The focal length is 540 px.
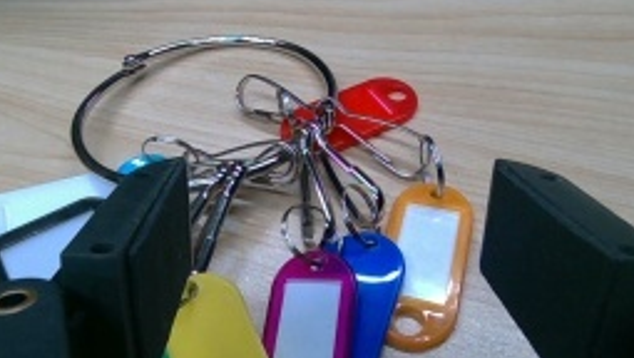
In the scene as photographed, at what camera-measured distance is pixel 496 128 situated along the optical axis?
17.2cm

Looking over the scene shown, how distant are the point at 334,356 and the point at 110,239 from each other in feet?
0.220

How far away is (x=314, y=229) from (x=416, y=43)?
0.094 metres

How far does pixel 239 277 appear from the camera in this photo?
0.145 metres

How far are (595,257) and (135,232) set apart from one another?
6.0 cm

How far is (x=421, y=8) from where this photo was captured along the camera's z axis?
21.5 cm

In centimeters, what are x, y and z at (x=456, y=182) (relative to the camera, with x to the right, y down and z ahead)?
(4.0, 0.1, 15.9)

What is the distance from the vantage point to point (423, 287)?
0.134 meters

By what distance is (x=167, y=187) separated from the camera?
0.087 metres

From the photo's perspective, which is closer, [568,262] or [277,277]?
[568,262]

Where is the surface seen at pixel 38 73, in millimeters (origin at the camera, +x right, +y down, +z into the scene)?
(-111, -42, 210)

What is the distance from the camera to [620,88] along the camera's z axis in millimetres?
179

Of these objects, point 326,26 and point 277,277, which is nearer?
point 277,277

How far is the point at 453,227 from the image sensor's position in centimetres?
14.4

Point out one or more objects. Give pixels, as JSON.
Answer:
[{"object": "steel ring", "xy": [227, 38]}]

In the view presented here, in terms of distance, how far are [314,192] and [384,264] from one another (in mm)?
29

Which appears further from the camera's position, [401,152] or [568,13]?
[568,13]

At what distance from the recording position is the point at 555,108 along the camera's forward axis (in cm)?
17.5
